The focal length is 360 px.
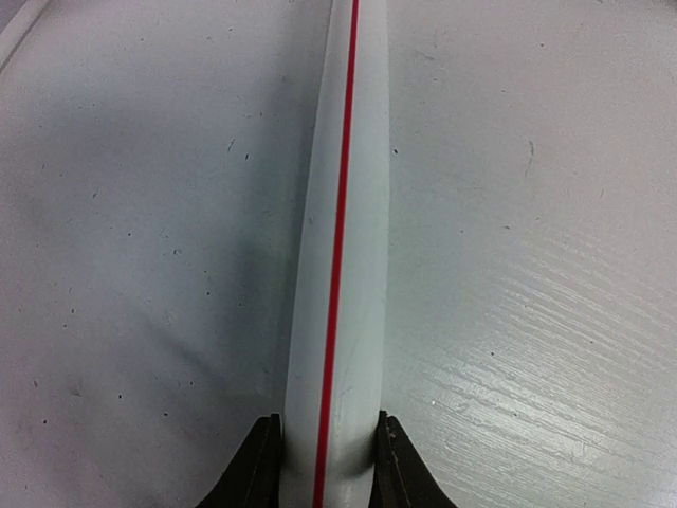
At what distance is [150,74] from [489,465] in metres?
0.223

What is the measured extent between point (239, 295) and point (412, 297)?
0.178 ft

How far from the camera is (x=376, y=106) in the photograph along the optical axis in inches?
4.89

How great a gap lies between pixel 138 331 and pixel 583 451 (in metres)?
0.155

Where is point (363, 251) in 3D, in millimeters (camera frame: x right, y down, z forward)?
(10, 1, 105)

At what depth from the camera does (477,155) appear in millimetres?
117

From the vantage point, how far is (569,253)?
0.331ft

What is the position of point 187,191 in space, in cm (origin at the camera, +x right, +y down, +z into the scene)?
(-5.4, -2.2, 13.0)

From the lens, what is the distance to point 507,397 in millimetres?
91

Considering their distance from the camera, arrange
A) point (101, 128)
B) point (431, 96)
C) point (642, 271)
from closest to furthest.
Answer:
point (642, 271), point (431, 96), point (101, 128)

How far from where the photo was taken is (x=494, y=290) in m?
0.102

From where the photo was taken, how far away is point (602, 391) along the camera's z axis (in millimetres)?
84

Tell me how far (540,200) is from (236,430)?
124 mm

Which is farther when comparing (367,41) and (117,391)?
(367,41)

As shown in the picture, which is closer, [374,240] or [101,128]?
[374,240]

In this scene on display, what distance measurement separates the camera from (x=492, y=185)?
113 mm

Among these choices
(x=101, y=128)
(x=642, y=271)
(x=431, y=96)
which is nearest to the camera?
(x=642, y=271)

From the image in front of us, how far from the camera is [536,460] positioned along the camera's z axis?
0.271 ft

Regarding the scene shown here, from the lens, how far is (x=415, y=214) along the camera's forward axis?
0.115 meters

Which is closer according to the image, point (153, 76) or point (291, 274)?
point (291, 274)

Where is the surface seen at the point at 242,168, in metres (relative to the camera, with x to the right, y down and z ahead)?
(-0.032, -0.029, 0.128)

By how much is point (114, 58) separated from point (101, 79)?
0.017 m

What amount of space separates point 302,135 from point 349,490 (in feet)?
0.384
